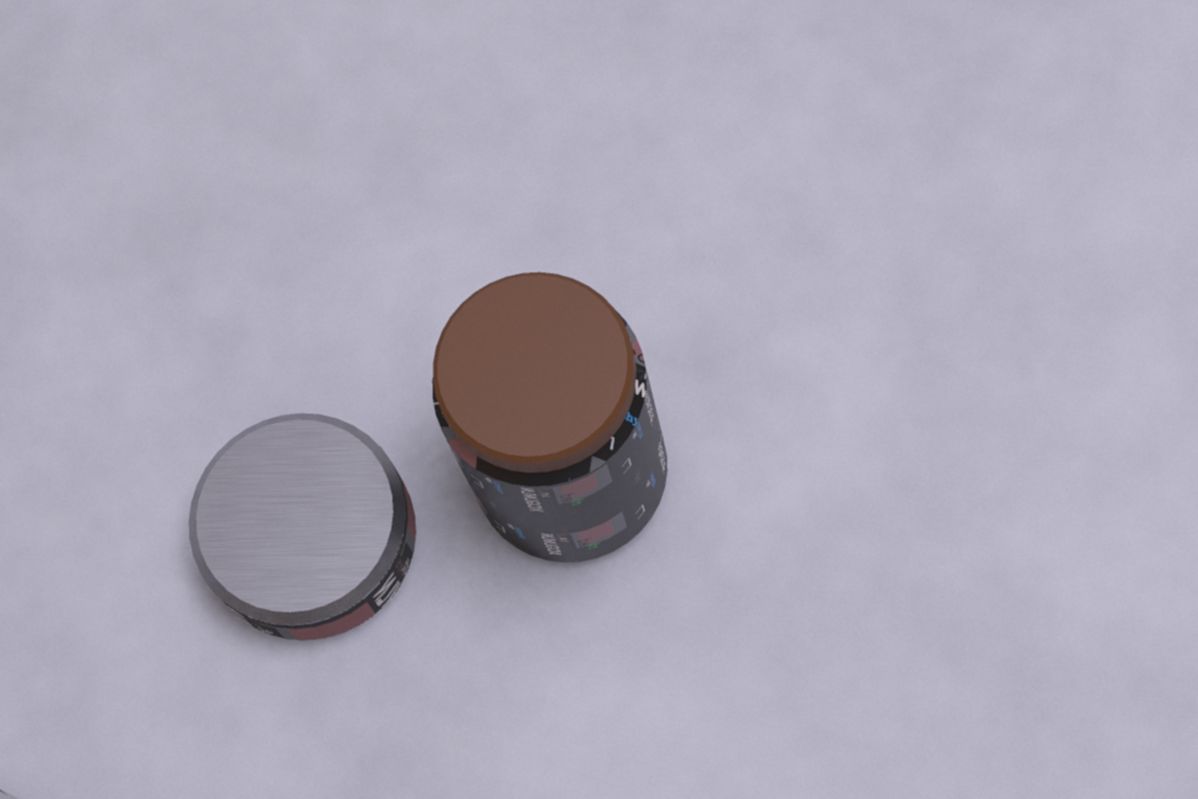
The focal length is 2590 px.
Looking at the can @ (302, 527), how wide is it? around 8.8 cm
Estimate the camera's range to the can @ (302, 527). around 99.7 cm
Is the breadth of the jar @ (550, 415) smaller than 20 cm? yes
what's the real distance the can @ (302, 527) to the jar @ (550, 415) around 14.5 cm
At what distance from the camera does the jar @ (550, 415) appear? around 89.8 cm
